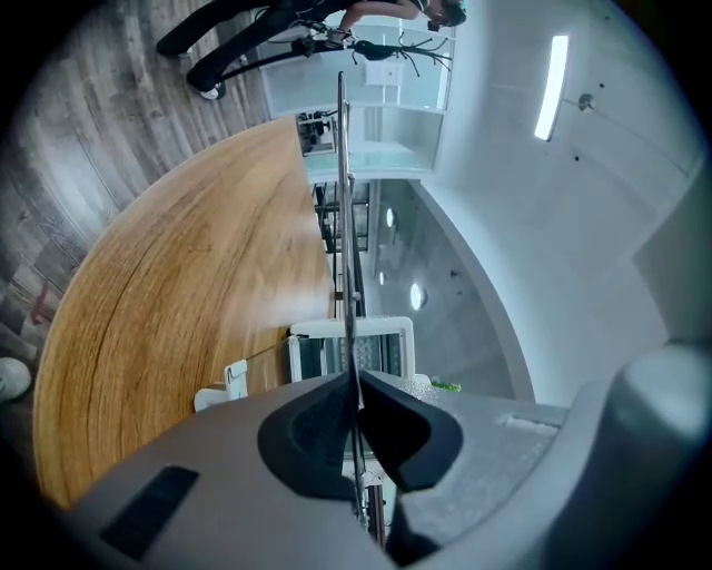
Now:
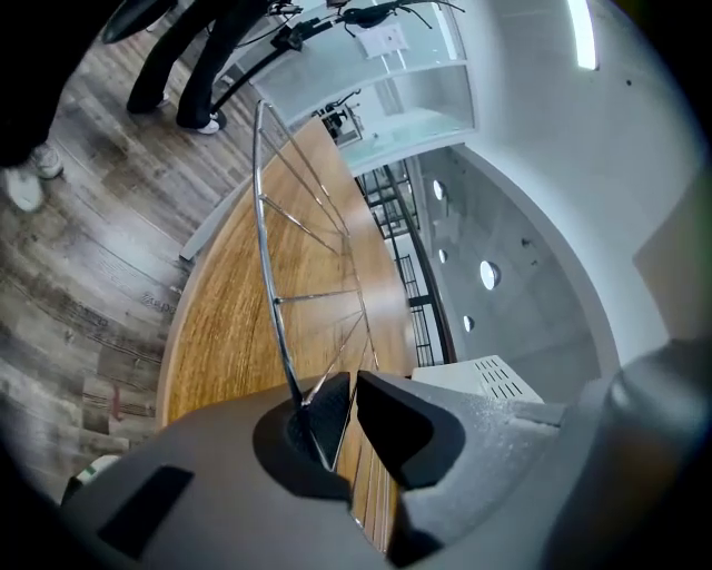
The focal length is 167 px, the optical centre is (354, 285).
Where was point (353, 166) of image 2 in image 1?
[318, 173]
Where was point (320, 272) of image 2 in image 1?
[259, 181]
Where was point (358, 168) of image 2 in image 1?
[323, 176]
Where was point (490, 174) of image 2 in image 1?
[432, 209]
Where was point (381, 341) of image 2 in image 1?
[287, 261]
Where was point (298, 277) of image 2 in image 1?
[249, 172]
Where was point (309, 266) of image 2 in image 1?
[255, 174]
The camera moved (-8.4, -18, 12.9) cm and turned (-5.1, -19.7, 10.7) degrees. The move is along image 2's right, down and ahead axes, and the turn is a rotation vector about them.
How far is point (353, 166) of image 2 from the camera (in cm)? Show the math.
In image 1: (318, 173)
Lens distortion: too large to triangulate
Depth ≈ 206.3 cm
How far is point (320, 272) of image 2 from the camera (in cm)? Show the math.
In image 1: (259, 181)
Lens distortion: too large to triangulate
Depth ≈ 16.6 cm
